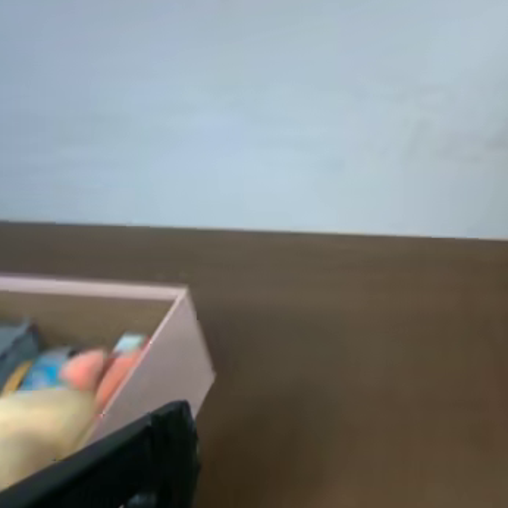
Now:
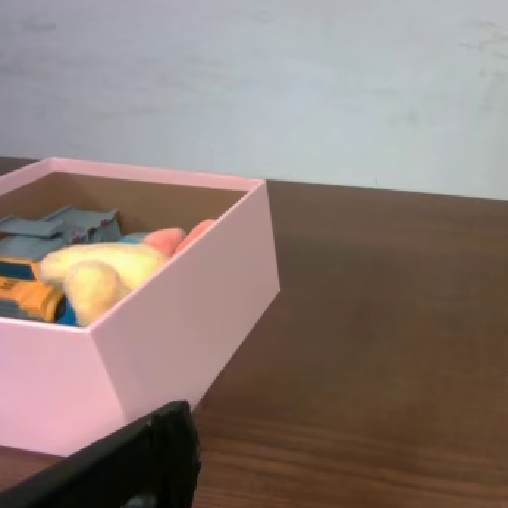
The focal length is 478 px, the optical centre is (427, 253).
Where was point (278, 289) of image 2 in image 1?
[212, 378]
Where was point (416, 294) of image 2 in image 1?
[349, 368]
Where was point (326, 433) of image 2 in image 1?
out of view
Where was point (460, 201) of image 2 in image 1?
[391, 243]
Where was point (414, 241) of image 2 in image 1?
[347, 300]
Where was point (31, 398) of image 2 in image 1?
out of view
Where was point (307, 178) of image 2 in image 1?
[235, 225]
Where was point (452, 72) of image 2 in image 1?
[374, 123]
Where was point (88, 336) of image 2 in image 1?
out of view
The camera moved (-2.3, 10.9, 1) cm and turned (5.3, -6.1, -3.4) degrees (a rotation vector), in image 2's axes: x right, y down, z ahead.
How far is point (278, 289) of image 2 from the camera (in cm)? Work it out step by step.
In image 1: (212, 378)
Lens distortion: small
Without the rotation = (212, 378) rotated by (-5.3, 6.1, 3.4) degrees = (258, 409)
Disparity in y = 409 - 289 = 120 px
Pixels from centre = 409 - 253 = 156 px
Depth = (focal length * move down - pixels from centre * move ahead) / disparity = (478 * 10.9 - 156 * 1) / 120 = (5210.2 - 156) / 120 = 5054.2 / 120 = 42.1 cm
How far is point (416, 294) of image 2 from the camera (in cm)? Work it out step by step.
In image 1: (349, 368)
Lens distortion: small
Without the rotation = (349, 368) rotated by (-5.3, 6.1, 3.4) degrees = (391, 411)
Disparity in y = 411 - 294 = 117 px
Pixels from centre = 411 - 253 = 158 px
Depth = (focal length * move down - pixels from centre * move ahead) / disparity = (478 * 10.9 - 158 * 1) / 117 = (5210.2 - 158) / 117 = 5052.2 / 117 = 43.2 cm
